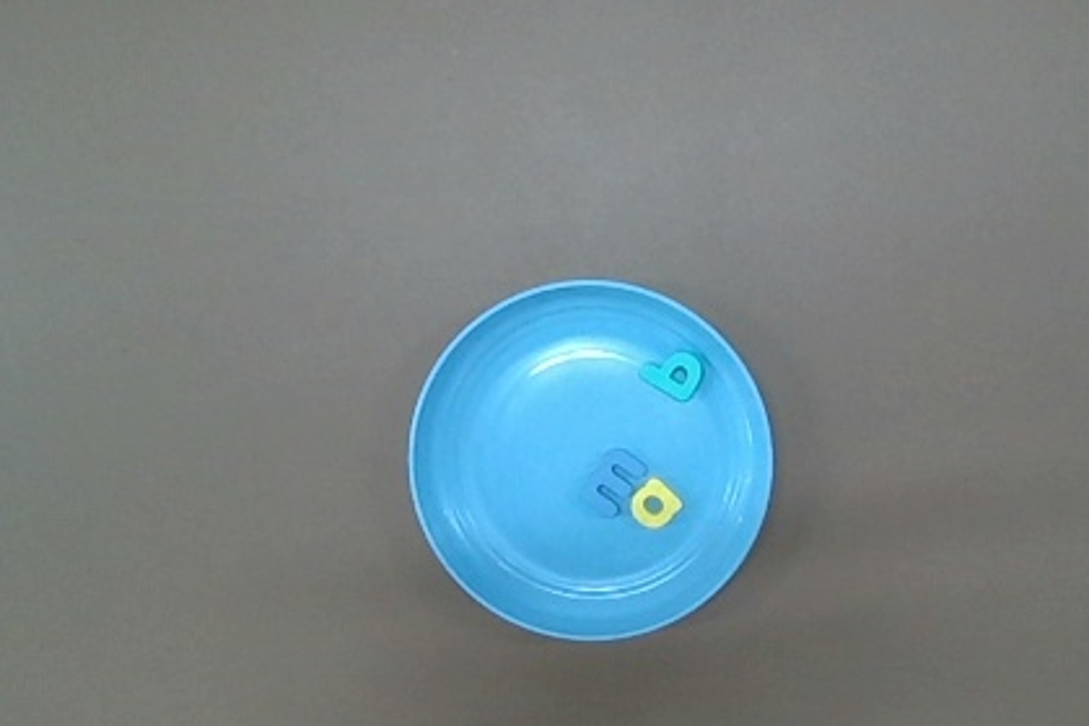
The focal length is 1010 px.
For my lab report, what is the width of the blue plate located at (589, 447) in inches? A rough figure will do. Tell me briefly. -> 8 inches, roughly.
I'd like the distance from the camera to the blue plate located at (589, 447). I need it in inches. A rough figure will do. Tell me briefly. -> Maybe 22 inches.
